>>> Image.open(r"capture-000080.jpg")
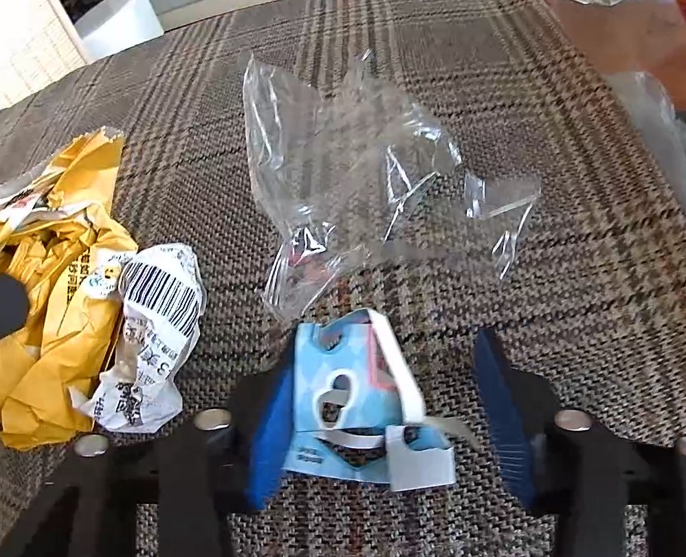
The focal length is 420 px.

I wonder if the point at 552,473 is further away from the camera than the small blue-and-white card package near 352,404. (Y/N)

N

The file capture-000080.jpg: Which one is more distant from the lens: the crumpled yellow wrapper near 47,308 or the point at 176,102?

The point at 176,102

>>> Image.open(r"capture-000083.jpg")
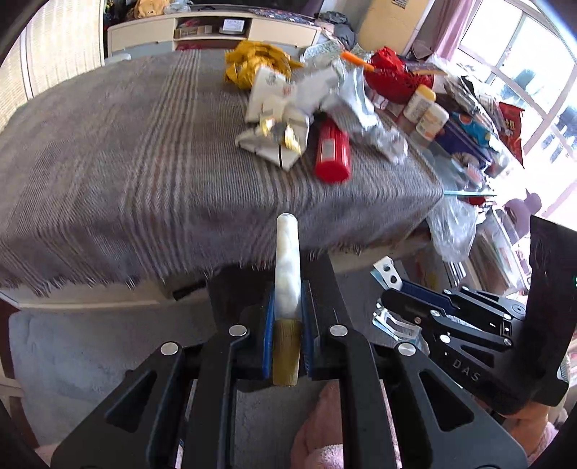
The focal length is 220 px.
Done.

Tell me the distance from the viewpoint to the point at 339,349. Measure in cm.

Approx. 7.1 centimeters

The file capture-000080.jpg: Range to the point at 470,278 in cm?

Approx. 13.9 centimeters

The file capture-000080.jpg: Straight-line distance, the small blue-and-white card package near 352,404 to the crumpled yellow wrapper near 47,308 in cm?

Approx. 11.0 centimeters

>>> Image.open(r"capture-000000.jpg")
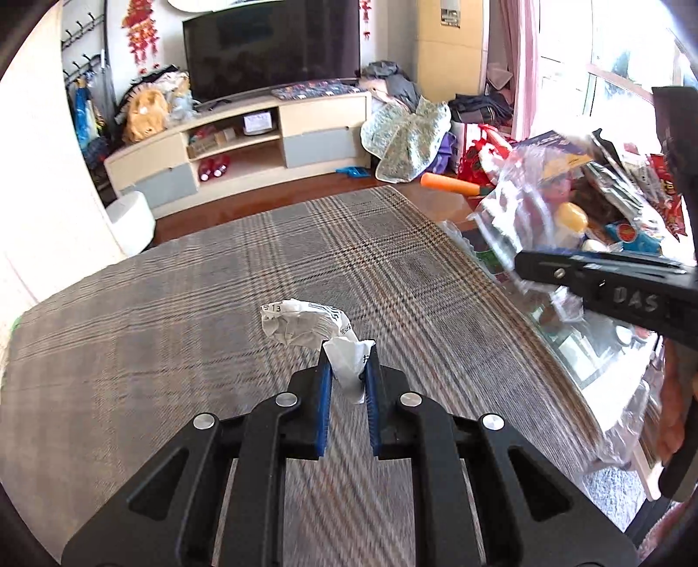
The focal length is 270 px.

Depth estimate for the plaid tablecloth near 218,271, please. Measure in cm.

Approx. 33.6 centimeters

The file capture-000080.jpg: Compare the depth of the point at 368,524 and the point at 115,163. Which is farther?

The point at 115,163

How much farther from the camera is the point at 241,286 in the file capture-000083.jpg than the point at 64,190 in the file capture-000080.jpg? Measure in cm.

16.3 centimeters

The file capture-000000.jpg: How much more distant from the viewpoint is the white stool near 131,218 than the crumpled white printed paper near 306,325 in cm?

Approx. 74.9 centimeters

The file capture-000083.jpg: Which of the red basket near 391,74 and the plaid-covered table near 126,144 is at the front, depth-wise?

The plaid-covered table

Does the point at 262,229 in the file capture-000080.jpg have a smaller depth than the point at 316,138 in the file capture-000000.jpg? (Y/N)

Y

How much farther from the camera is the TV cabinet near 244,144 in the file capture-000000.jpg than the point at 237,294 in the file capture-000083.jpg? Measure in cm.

89.9 centimeters

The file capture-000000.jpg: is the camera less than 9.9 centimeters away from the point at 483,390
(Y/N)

N

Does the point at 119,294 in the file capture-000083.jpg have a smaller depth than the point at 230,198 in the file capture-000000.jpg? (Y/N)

Y

